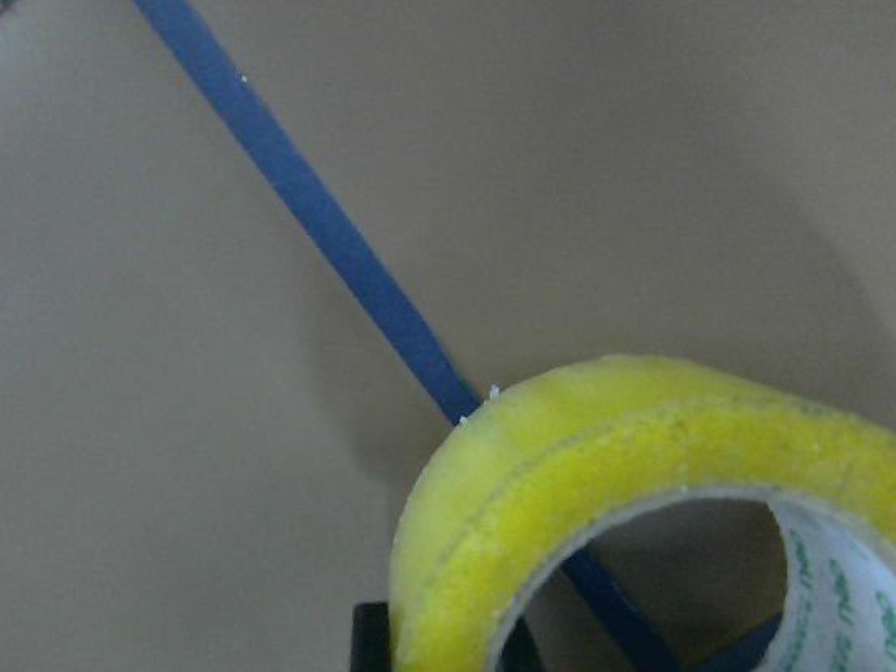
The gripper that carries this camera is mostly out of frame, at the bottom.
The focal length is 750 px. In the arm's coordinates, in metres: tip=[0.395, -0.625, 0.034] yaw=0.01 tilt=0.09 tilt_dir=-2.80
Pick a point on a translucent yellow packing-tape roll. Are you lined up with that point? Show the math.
Translucent yellow packing-tape roll: pixel (591, 443)
Where the gripper would land: (435, 649)
Offset right in the picture ≈ 0.027 m
Offset up in the picture ≈ 0.050 m
Picture right, in the arm's axes = (cos(yaw), sin(yaw)) = (cos(0.01), sin(0.01)) = (1.000, 0.010)
Picture up, in the arm's axes = (-sin(yaw), cos(yaw)) = (-0.010, 1.000)
Move = offset right × picture right + offset up × picture up = 0.027 × (1.000, 0.010) + 0.050 × (-0.010, 1.000) = (0.026, 0.050) m
New position = tip + move = (0.395, -0.625) + (0.026, 0.050) = (0.421, -0.575) m
Distance to move = √(0.026² + 0.050²) = 0.056 m
Lined up (within 0.02 m)? 0.056 ≥ 0.02, so no
